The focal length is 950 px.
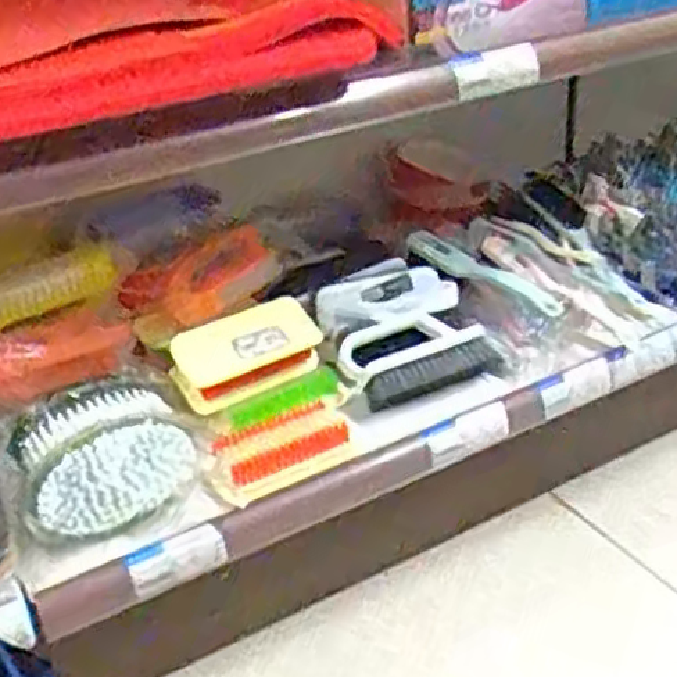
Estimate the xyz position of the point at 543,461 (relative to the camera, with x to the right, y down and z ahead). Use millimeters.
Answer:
(219, 131, 1017)

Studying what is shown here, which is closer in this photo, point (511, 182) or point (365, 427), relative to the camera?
point (365, 427)

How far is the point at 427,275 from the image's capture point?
1.024 metres

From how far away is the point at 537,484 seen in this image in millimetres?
1048

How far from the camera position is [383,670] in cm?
86.7

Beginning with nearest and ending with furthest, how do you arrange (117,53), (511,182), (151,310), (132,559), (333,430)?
1. (117,53)
2. (132,559)
3. (333,430)
4. (151,310)
5. (511,182)

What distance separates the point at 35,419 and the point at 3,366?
0.053m

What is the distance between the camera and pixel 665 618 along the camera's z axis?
934 mm

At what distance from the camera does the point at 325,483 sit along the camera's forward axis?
850 mm

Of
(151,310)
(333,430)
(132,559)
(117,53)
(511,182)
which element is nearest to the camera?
(117,53)

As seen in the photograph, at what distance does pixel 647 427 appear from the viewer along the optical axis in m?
1.088

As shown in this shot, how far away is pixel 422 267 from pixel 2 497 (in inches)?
19.14

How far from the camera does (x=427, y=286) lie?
1010 millimetres

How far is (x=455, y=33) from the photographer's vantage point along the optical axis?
0.804 m

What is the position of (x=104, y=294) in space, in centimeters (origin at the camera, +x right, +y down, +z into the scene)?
(-23.3, -4.4, 95.4)

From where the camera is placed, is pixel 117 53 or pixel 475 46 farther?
pixel 475 46

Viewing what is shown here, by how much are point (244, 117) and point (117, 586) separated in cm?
38.4

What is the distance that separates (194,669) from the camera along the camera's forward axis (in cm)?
88.1

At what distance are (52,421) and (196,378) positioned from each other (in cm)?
14.0

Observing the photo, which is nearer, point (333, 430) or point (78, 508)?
point (78, 508)

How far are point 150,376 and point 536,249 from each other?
1.480ft

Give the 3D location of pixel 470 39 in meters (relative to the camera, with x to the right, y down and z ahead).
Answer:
(0.114, -0.258, 0.810)

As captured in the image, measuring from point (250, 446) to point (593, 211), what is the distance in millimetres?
511
